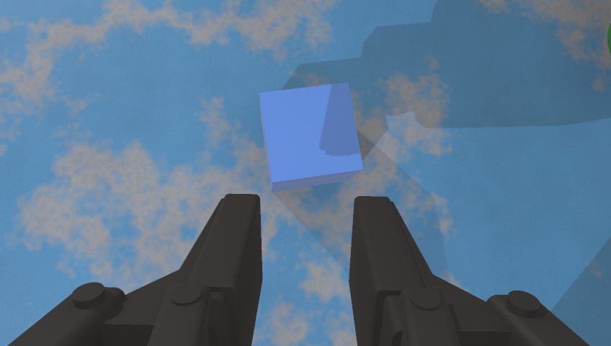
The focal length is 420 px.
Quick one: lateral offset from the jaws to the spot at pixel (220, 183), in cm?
4.6 cm left to line up with the spot at pixel (220, 183).
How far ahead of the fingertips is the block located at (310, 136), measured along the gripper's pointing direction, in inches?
Roughly 3.4 in.
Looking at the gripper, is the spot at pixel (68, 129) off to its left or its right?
The answer is left.
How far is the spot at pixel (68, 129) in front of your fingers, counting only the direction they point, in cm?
11.5 cm ahead.
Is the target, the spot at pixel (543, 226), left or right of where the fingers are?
I'd say right.
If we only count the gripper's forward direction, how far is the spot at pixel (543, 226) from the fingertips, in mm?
Around 111 mm forward.
